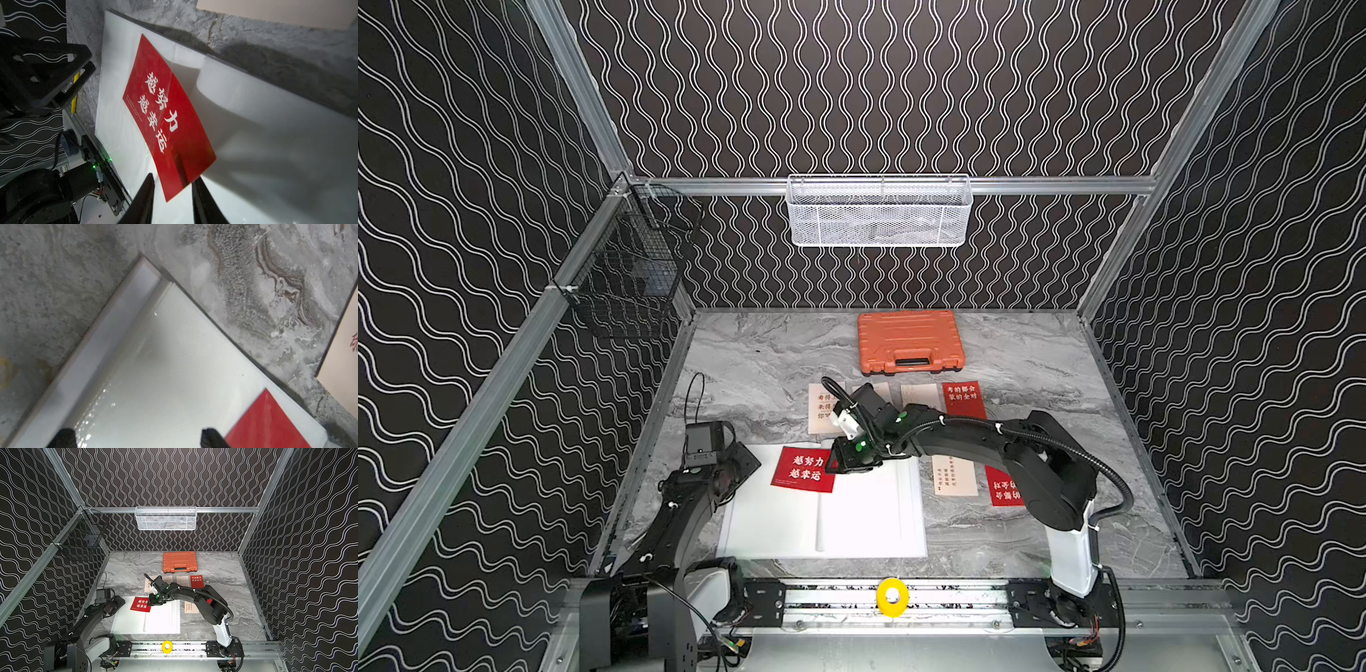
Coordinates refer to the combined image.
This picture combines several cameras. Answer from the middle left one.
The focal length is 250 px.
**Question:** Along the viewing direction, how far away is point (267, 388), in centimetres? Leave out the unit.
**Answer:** 16.6

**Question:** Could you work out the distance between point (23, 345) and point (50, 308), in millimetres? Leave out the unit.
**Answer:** 18

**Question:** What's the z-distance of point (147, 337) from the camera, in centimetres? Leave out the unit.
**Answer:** 11.9

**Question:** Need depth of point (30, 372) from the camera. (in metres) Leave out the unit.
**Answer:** 0.100

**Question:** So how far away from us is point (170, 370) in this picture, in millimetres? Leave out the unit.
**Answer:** 128

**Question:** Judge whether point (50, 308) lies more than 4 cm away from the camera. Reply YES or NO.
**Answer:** YES

